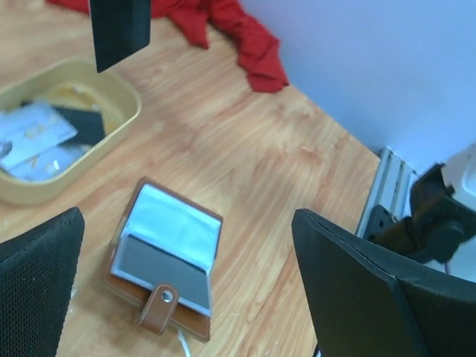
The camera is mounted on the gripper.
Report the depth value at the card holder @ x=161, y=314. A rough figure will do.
Depth: 11 inches.

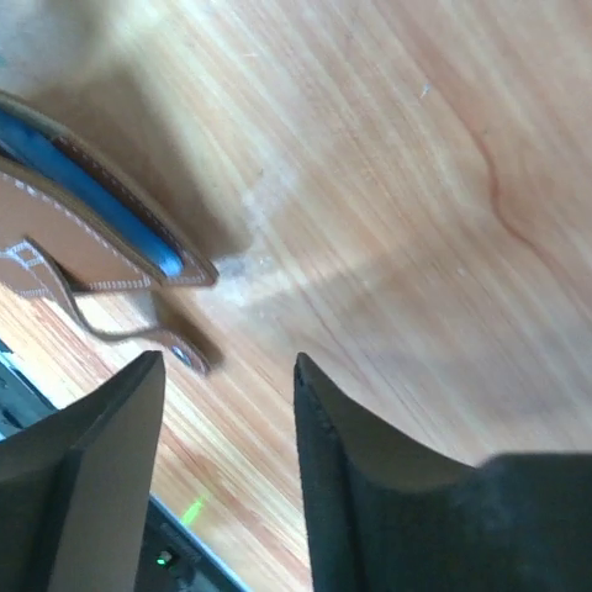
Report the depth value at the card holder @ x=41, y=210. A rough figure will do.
Depth: 5 inches.

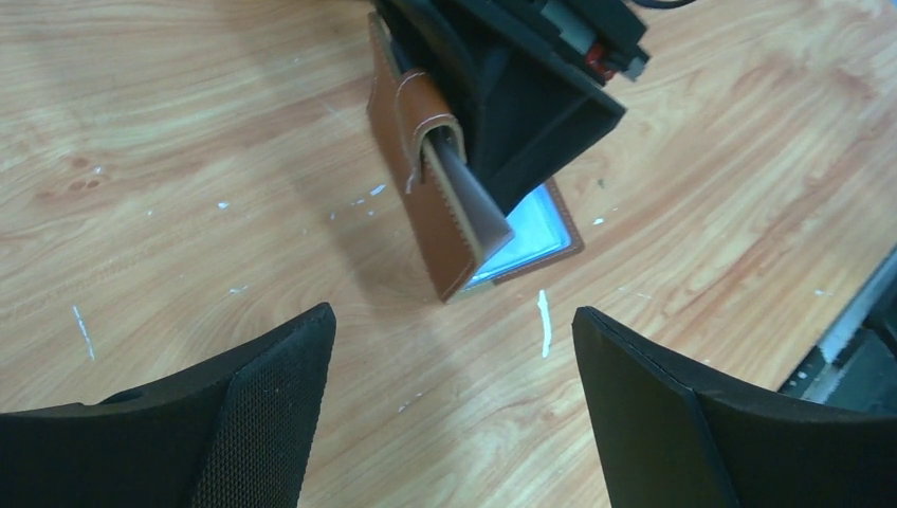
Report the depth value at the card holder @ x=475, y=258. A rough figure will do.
Depth: 6 inches.

